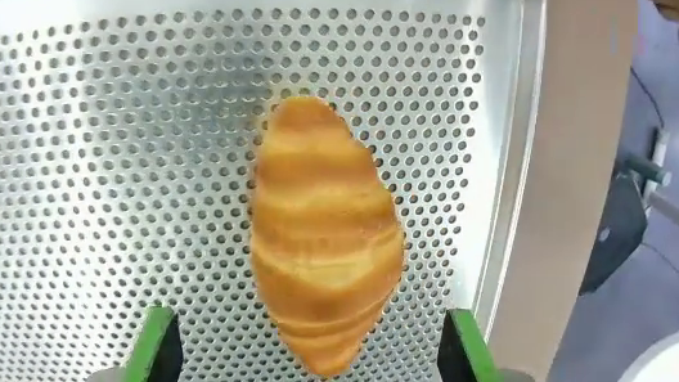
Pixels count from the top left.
Please work out how wide the croissant is. I need it in m. Leave out the unit.
=> 0.066
I'd like the distance from the camera to the croissant. I need it in m. Leave out the unit.
=> 0.180
